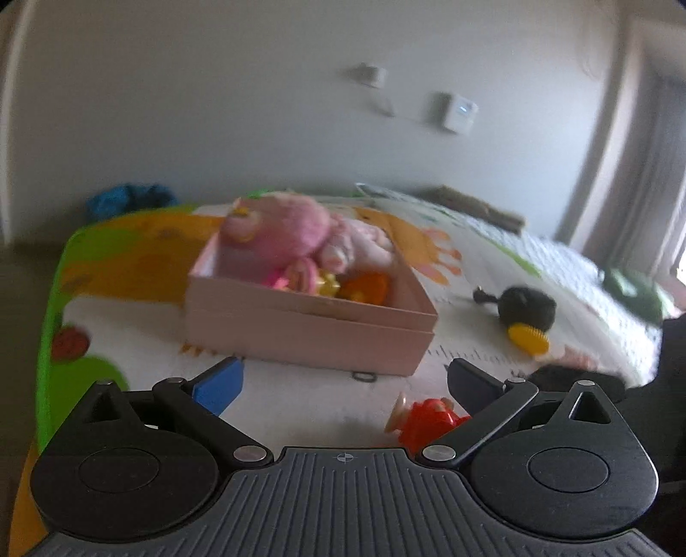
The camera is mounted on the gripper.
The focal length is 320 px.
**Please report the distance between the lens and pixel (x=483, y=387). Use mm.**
100 mm

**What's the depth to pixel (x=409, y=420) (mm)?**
196 mm

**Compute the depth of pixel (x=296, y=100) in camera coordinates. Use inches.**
39.1 in

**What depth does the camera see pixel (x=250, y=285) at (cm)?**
21.5 cm

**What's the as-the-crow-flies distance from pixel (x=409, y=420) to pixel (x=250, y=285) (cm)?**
14.1 cm

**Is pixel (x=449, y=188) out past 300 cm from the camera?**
no

